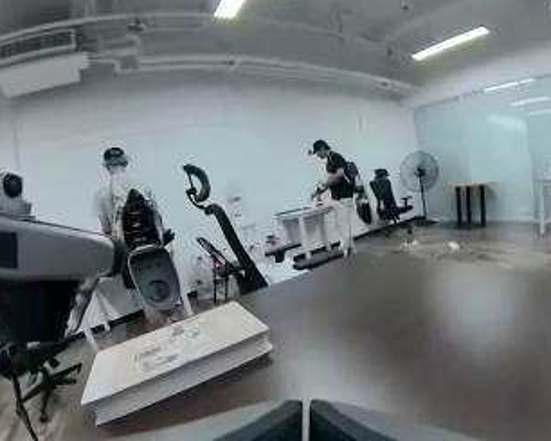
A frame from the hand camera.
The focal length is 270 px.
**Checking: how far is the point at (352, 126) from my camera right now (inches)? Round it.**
It's 181in away.

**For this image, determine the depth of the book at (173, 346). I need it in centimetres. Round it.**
The depth is 38cm.

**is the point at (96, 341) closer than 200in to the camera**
yes

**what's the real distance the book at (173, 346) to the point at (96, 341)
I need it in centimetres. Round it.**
Looks like 299cm.

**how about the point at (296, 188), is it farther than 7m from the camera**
no

